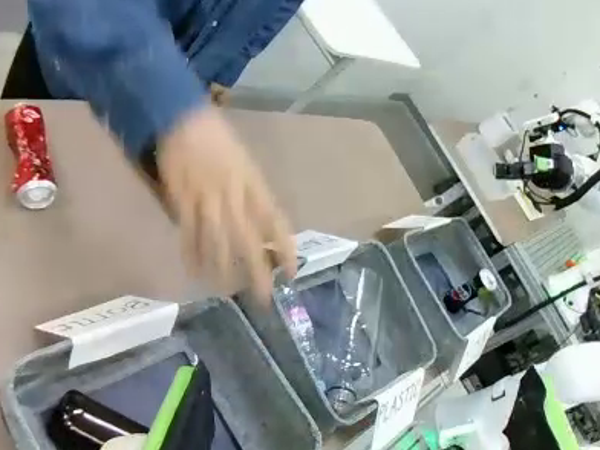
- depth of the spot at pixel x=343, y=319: 0.793 m
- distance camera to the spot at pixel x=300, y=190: 1.013 m
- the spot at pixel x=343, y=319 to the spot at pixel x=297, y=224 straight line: 0.214 m
